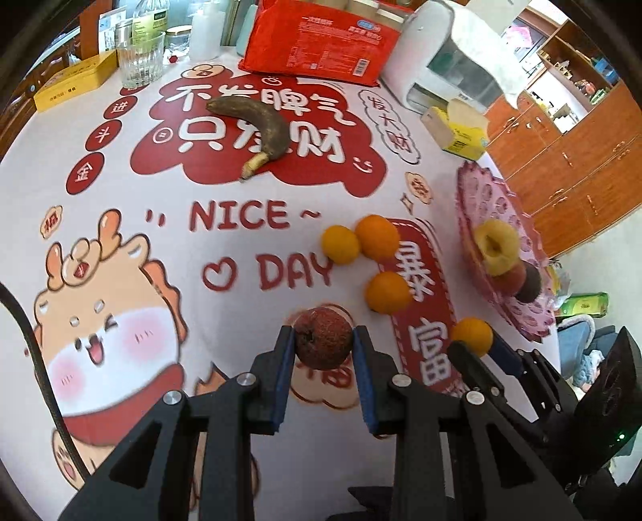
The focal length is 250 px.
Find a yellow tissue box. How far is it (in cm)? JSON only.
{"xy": [458, 129], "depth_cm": 37.2}
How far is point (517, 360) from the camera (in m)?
0.138
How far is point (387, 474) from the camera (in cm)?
16.8
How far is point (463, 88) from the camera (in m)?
0.343
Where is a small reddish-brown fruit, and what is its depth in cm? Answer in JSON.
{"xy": [324, 335], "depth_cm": 11.2}
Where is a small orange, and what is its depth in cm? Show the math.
Position in the image: (377, 234)
Edge pixels: (370, 214), (386, 258)
Span in pixels = √((386 - 370)² + (258 - 214)²) = 47 px
Actual span ≈ 4.2 cm
Depth = focal length × actual span / span in pixels = 250 × 4.2 / 47 = 22.3 cm
